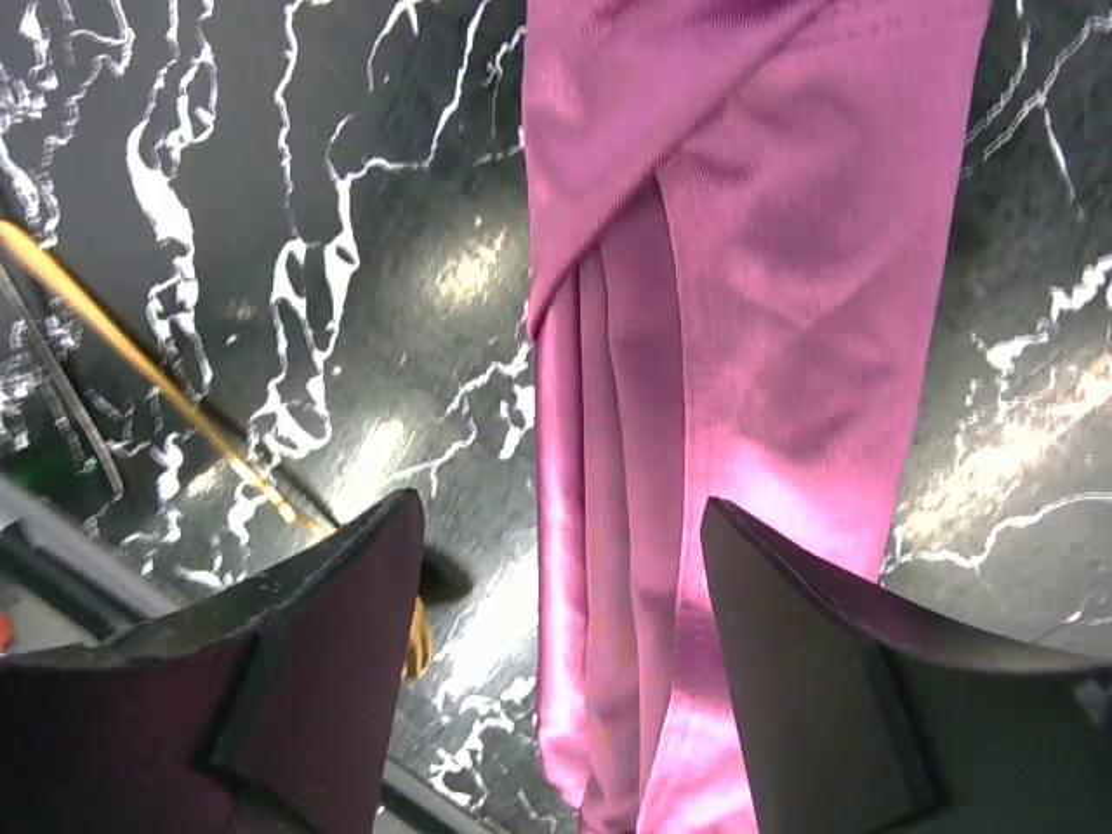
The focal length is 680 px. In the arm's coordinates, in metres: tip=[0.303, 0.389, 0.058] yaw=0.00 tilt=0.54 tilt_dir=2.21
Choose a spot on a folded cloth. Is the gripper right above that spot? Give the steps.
Folded cloth: at (747, 261)
Going straight down, the gripper lands at: (597, 450)
Error right in the image ≈ 0.033 m
Error up in the image ≈ 0.051 m
Image right, in the arm's axes = (cos(yaw), sin(yaw)) = (cos(0.00), sin(0.00)) = (1.000, 0.000)
Image up, in the arm's axes = (-sin(yaw), cos(yaw)) = (0.000, 1.000)
Move = error right · image right + error up · image up = 0.033 · (1.000, 0.000) + 0.051 · (0.000, 1.000) = (0.033, 0.051) m
Target = tip + move = (0.303, 0.389) + (0.033, 0.051) = (0.336, 0.440) m
Length of the move = √(0.033² + 0.051²) = 0.061 m
Lined up (within 0.02 m)? 0.061 ≥ 0.02, so no
